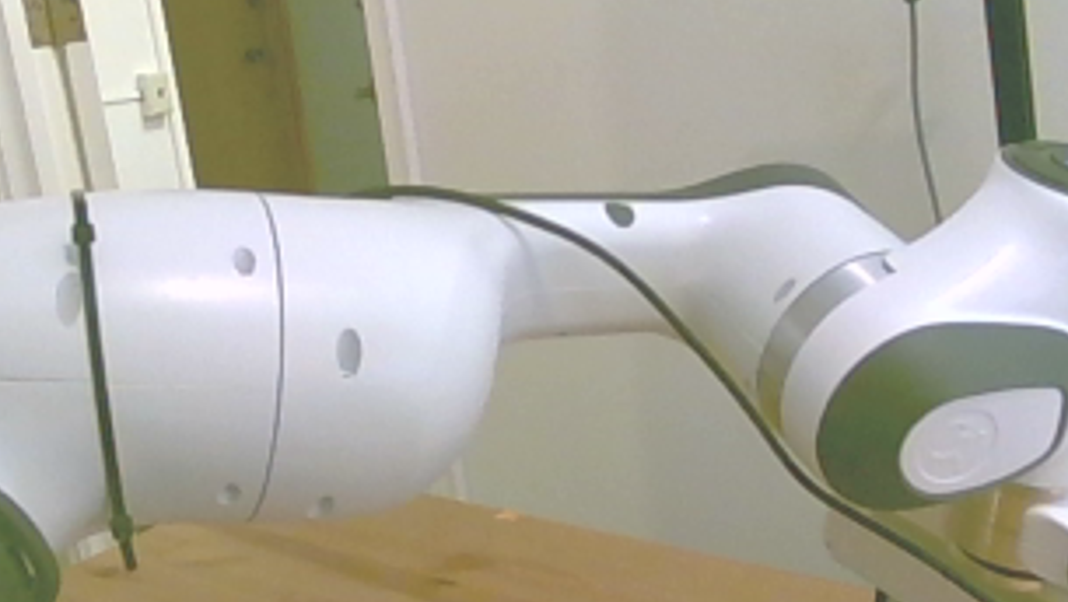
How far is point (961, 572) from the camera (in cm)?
64.4
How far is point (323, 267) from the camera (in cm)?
41.0
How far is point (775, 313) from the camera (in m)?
0.542
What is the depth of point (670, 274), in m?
0.588
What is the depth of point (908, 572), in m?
0.671
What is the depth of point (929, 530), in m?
0.654
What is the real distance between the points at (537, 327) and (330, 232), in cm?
16.2
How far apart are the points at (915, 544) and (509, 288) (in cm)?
26.5
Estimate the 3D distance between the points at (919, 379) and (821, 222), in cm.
9.5
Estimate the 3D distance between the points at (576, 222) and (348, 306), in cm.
17.0
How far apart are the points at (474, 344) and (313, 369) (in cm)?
5.9
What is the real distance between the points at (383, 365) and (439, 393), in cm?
2.3
